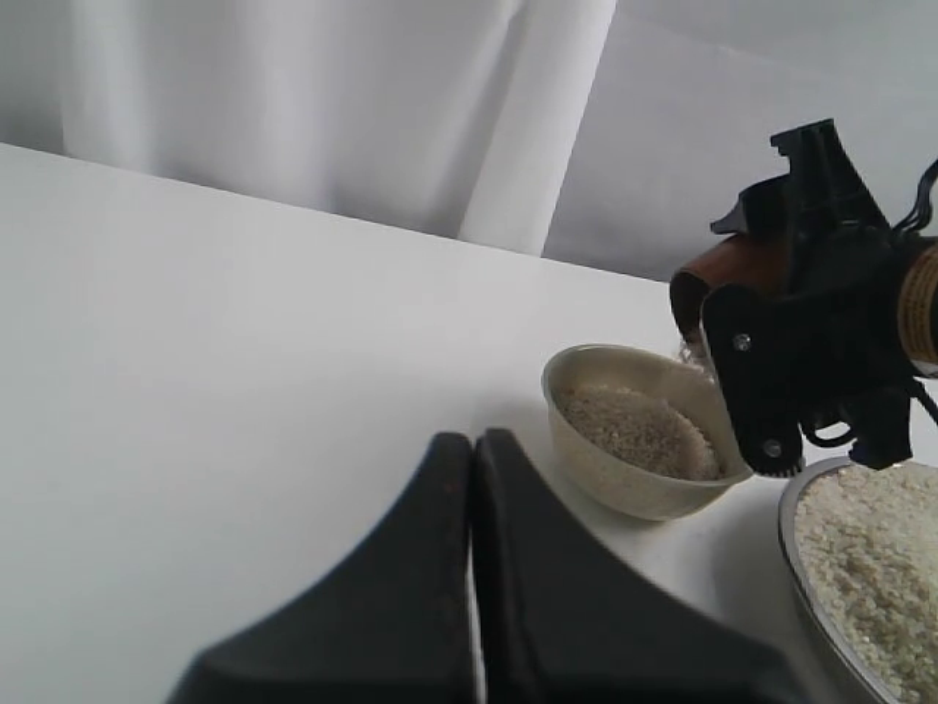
For the fingers to line up with the reddish-brown wooden cup seen at (714, 273), the hand should shift 4.3 inches right.
Looking through the wrist camera, the vertical separation between the gripper's forward line and the steel plate seen at (805, 563) is 6.2 inches down.
Measured left/right from the fingertips, the white bowl seen at (623, 486) sits 3.1 inches right.
The horizontal offset in the image from the tool tip to the steel plate seen at (805, 563) is 6.2 inches right.
